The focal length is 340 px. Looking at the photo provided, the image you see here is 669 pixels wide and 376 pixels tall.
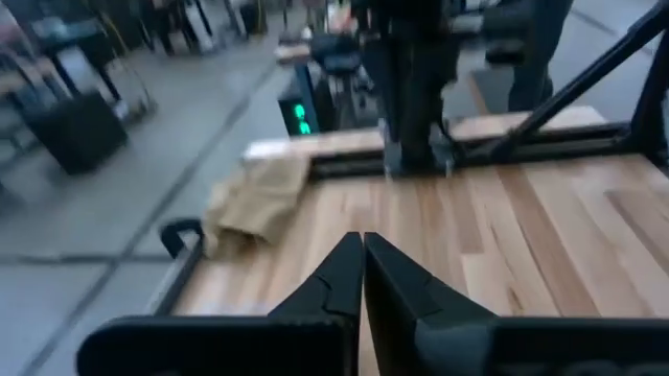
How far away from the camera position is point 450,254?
1.594 feet

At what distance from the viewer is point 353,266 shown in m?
0.078

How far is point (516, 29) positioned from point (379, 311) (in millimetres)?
258

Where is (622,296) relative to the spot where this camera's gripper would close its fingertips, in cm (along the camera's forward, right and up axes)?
(28.0, 32.2, -10.3)

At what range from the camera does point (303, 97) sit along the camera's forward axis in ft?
6.425

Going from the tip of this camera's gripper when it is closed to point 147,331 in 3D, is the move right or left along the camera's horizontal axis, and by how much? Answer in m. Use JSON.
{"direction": "left", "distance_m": 0.029}

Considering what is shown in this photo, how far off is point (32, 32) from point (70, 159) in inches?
52.80

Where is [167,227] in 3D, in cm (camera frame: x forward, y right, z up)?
(59.6, -29.9, -6.4)

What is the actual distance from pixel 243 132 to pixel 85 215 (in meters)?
1.344

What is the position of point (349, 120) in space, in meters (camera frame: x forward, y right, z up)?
(2.284, 0.085, 0.476)

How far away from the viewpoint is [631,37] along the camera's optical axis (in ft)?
1.499

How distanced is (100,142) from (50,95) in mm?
771

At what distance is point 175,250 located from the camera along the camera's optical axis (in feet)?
2.002

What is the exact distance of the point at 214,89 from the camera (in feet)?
13.475

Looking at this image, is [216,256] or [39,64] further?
[39,64]

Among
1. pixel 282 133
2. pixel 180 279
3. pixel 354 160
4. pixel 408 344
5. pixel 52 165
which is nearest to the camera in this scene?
pixel 408 344

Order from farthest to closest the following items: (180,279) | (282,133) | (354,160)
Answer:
(282,133)
(354,160)
(180,279)

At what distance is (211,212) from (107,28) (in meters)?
4.548

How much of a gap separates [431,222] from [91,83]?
14.169ft

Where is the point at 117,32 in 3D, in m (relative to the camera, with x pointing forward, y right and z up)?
(4.257, -2.791, 2.016)

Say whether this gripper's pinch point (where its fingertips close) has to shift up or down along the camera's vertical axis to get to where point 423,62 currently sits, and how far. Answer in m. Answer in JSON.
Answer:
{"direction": "up", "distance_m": 0.144}

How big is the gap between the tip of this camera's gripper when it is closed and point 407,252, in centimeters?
41.4

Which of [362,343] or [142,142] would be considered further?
[142,142]

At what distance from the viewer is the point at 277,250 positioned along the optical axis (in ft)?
1.790

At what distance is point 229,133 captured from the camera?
119.41 inches

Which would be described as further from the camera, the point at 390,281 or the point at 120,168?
the point at 120,168

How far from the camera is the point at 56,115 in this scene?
2.713 meters
